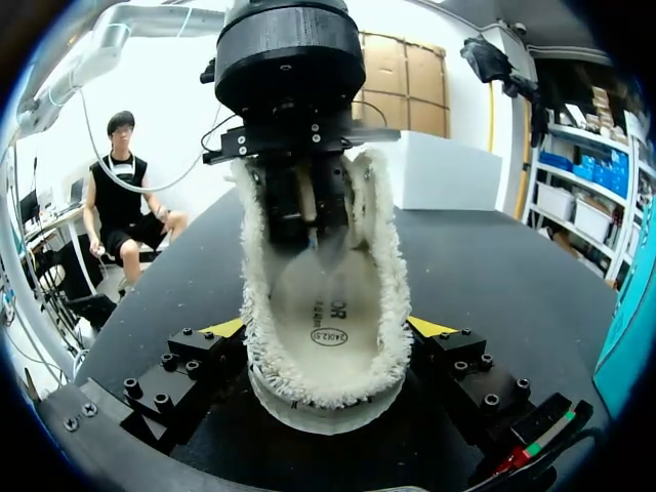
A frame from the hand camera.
In the comparison between the point at (474, 305) and the point at (377, 258), the closer to the camera is the point at (377, 258).
Comparing the point at (222, 295) and the point at (288, 308), the more distant object is the point at (222, 295).
The z-distance from the camera to the point at (173, 301) is 13.9 cm.
The point at (315, 150) has a depth from the camera of 12.6 cm.
